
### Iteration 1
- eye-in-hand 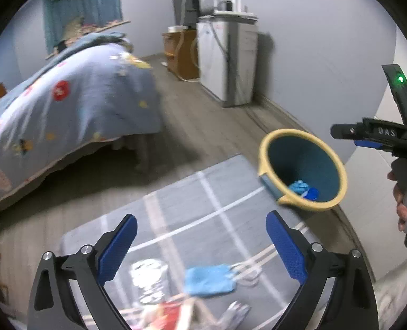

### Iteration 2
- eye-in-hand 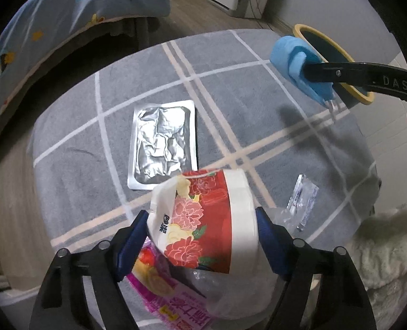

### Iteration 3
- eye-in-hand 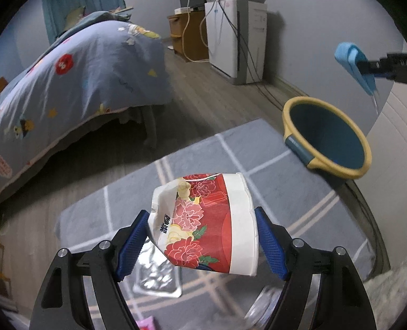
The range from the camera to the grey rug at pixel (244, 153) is 30 centimeters.
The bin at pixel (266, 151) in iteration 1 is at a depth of 37 centimeters.
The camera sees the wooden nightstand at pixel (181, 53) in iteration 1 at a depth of 119 centimeters.
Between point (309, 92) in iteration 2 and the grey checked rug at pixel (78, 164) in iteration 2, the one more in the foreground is point (309, 92) in iteration 2.
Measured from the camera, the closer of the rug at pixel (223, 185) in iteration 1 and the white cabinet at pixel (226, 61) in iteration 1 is the rug.
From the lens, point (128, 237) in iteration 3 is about 8 centimeters away.
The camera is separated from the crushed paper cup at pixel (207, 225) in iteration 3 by 11 centimeters.
